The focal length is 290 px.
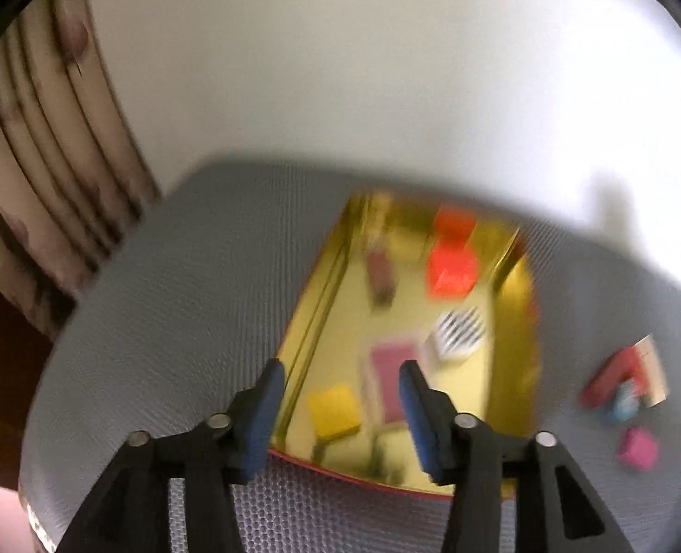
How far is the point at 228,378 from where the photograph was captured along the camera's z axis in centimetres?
22.2

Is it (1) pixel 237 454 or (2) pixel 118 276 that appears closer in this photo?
(1) pixel 237 454

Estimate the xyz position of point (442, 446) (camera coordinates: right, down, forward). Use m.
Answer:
(0.029, 0.048, 0.067)

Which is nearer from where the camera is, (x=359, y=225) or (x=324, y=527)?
(x=324, y=527)

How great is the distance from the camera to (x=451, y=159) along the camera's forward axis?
1.184 feet

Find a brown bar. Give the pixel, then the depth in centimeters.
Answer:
[382,275], 25.5 centimeters

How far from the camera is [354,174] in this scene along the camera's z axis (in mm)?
395

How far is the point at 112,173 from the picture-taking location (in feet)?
1.61

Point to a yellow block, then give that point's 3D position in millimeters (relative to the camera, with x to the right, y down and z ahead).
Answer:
(335,410), at (-4, 90, 175)

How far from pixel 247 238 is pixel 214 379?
0.17 meters

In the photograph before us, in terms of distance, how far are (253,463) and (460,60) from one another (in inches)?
15.93

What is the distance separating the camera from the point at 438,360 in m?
0.21

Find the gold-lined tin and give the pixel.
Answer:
(307, 312)

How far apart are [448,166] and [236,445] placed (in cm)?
41.3

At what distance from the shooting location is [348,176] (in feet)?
1.28

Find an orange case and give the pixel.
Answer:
[453,270]

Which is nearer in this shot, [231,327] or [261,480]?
[261,480]

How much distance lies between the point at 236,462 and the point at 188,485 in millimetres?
17

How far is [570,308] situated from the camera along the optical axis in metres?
0.24

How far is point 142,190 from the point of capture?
0.58 metres

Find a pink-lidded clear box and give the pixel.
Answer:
[391, 377]

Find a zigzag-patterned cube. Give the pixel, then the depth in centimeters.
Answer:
(460, 335), 20.5 centimeters

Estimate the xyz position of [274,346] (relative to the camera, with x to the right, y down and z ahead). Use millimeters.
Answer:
(-58, 61, 239)
